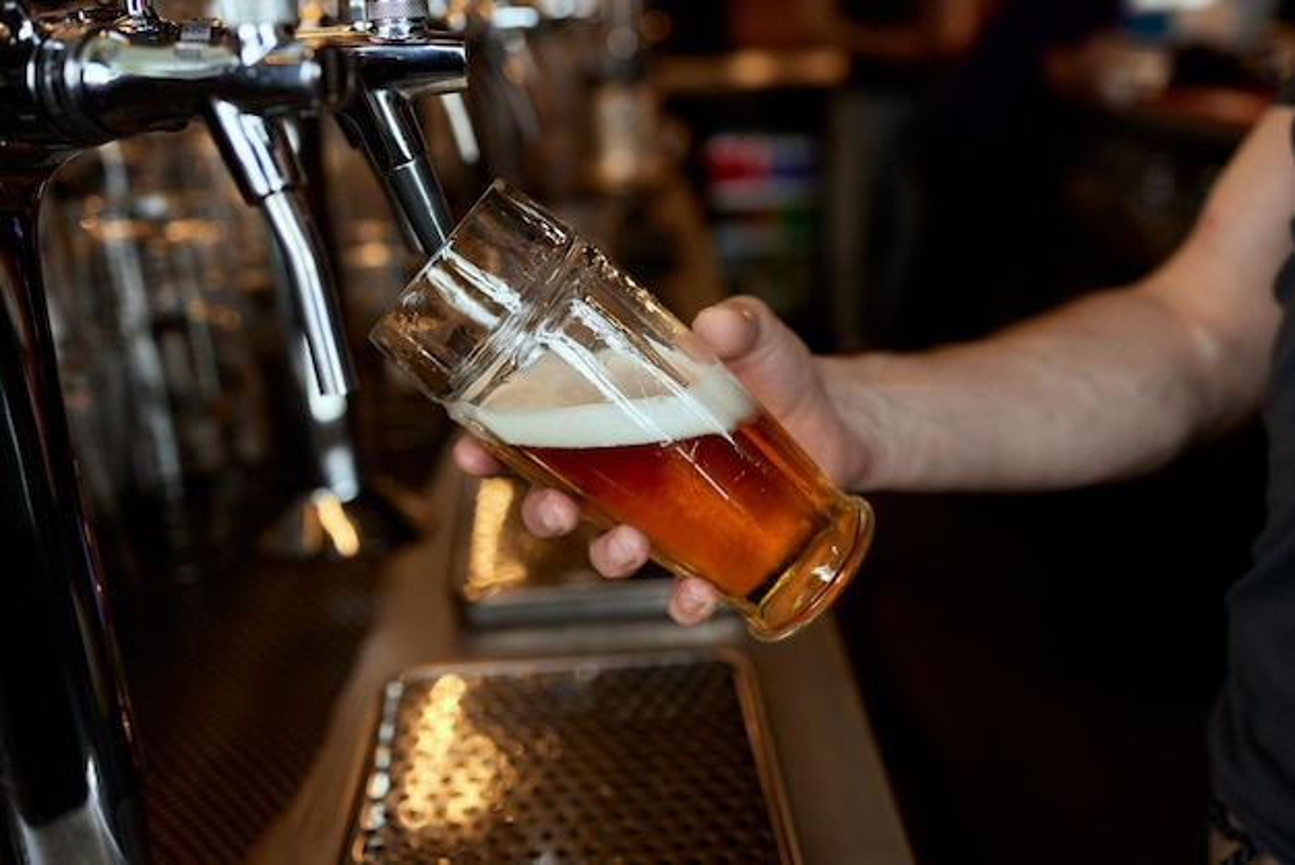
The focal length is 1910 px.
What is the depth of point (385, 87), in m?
0.467
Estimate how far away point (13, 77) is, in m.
0.437
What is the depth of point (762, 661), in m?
0.679
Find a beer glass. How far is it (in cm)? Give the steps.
Position in the image: (623, 412)
Edges: (433, 259), (838, 590)
Size in pixels = sqrt((838 - 433)^2 + (590 - 259)^2) = 523 px
Actual size: about 15.0 cm
Depth = focal length * actual size / size in pixels = 1910 * 15.0 / 523 = 54.8 cm
